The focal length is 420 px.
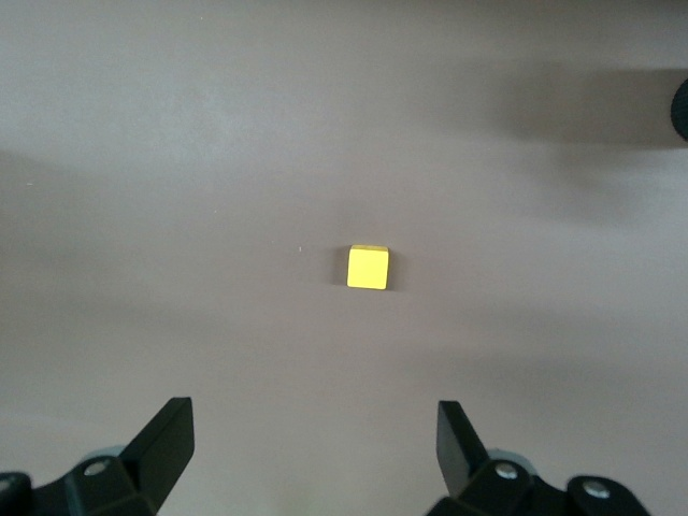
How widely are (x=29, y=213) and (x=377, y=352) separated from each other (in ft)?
1.808

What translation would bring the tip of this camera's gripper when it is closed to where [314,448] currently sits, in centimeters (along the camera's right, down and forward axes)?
(-3.8, 22.8, 46.7)

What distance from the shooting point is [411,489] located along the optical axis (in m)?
0.628

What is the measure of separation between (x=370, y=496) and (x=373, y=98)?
1.911ft

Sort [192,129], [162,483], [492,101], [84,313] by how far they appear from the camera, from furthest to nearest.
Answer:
1. [84,313]
2. [192,129]
3. [492,101]
4. [162,483]

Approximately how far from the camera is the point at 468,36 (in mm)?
524

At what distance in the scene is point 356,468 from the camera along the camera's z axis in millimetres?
630

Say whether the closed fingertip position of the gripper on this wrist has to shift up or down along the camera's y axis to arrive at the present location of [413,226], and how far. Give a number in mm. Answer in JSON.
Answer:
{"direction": "up", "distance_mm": 105}

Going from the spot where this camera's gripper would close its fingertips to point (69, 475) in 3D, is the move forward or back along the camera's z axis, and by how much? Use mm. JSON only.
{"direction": "back", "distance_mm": 57}

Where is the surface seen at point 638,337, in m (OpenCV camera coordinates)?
(0.400, 0.106, 0.566)

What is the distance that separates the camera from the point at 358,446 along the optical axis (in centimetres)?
62.4

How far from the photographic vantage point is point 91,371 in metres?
0.640

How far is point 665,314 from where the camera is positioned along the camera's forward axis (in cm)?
55.8

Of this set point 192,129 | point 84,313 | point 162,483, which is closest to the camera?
point 162,483

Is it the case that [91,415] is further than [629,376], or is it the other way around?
[91,415]

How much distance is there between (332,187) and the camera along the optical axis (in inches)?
22.38

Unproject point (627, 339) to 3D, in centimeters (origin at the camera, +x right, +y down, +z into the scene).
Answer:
(38.6, 11.0, 56.8)

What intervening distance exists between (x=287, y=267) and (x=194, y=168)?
190 mm

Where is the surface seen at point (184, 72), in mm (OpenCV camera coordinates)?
(-220, -254, 559)

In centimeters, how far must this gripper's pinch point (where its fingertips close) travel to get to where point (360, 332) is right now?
43.7

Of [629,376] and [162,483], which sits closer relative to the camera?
[162,483]

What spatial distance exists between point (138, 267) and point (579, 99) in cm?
64.6

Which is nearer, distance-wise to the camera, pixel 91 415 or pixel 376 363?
pixel 376 363

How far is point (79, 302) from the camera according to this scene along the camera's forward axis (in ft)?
2.046

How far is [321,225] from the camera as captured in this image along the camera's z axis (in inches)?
22.74

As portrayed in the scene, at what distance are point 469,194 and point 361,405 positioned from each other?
0.340 m

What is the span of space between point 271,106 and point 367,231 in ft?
0.694
